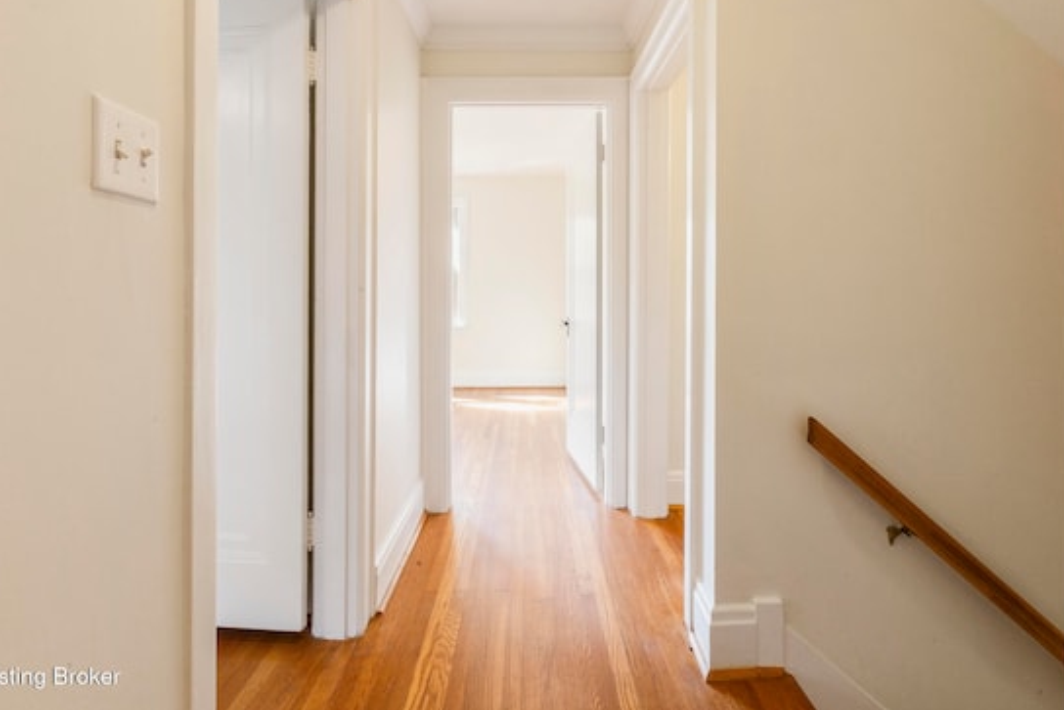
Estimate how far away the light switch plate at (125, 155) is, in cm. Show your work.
Endpoints: (93, 95), (157, 202)
Real size ≈ 16.4 cm
Apparent size = √((157 − 93)² + (202 − 95)²) = 125 px
Focal length ≈ 570 px
Depth = focal length × real size ÷ apparent size = 570 × 16.4 ÷ 125 = 74.8 cm
